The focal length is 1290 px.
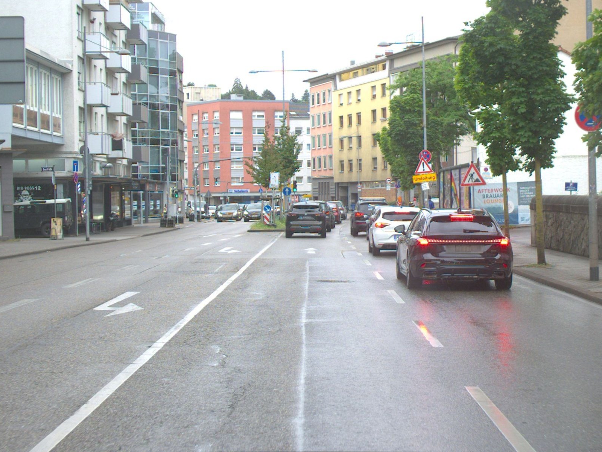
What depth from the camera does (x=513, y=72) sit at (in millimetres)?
28165

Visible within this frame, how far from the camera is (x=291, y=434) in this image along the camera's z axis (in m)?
8.83

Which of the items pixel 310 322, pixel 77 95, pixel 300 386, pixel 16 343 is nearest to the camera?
pixel 300 386

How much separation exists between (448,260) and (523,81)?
801cm

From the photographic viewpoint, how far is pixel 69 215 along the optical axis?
212ft

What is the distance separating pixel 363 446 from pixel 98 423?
1.95m

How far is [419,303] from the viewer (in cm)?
2029

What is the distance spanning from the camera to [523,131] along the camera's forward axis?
28228mm

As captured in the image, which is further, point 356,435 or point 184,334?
point 184,334

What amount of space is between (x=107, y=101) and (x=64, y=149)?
4363 millimetres

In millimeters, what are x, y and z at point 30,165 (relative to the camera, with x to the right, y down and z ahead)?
(-14804, -3306, 70684)

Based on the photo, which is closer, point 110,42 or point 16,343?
point 16,343

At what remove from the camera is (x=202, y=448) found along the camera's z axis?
8.31 meters

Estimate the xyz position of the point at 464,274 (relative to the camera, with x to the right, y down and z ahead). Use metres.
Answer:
(2.81, 0.82, 22.05)

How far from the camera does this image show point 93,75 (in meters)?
73.3

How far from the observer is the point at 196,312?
18297mm

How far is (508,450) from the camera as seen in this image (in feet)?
27.6

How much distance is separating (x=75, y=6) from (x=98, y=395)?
62265 millimetres

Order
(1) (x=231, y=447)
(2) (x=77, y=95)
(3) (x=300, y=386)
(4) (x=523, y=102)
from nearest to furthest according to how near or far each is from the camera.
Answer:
(1) (x=231, y=447), (3) (x=300, y=386), (4) (x=523, y=102), (2) (x=77, y=95)

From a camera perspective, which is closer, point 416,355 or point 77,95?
point 416,355

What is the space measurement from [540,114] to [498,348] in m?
15.1

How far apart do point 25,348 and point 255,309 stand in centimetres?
597

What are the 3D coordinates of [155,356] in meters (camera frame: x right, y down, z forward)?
(-1.48, 1.32, 13.13)
